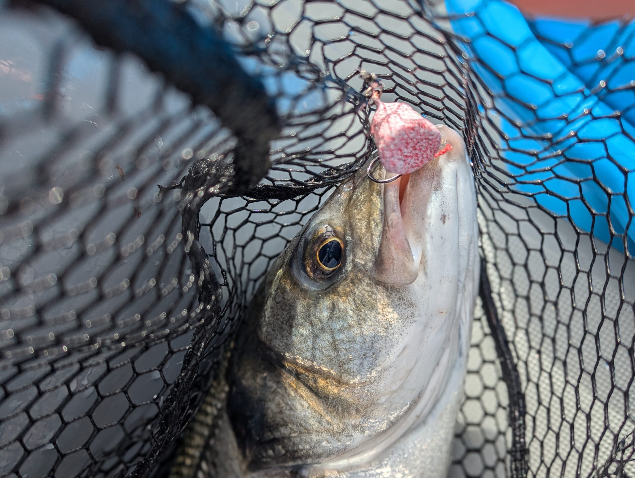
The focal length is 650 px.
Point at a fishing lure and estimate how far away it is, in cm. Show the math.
Location: (402, 137)
Opposite edges: (369, 87), (422, 167)
Apparent size = sqrt((422 - 369)**2 + (167 - 87)**2) = 96 px
Physical size ~ 2.8 cm
Depth = focal length * physical size / apparent size = 650 * 2.8 / 96 = 19.0 cm
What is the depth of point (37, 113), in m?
0.17
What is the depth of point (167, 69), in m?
0.17
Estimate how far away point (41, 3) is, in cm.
15.7
